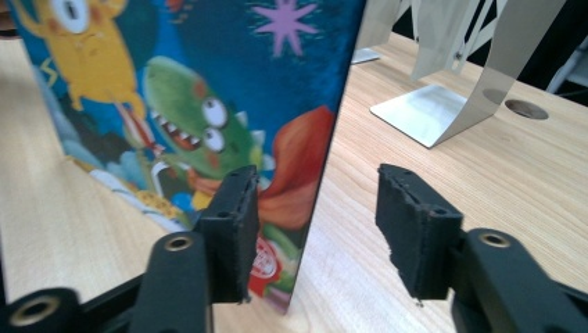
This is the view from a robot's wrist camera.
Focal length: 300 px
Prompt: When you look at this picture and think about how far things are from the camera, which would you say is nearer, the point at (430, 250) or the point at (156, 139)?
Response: The point at (430, 250)

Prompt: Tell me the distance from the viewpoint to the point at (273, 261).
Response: 152 millimeters

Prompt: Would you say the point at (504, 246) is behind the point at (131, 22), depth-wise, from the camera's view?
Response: No

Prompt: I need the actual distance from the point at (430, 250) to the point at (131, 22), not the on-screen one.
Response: 150 millimeters

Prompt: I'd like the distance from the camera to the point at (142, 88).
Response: 152 millimeters

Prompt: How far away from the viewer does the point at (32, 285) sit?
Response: 168 millimeters

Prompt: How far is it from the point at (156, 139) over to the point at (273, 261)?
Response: 92 millimeters

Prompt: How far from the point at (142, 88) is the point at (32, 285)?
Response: 128 millimeters

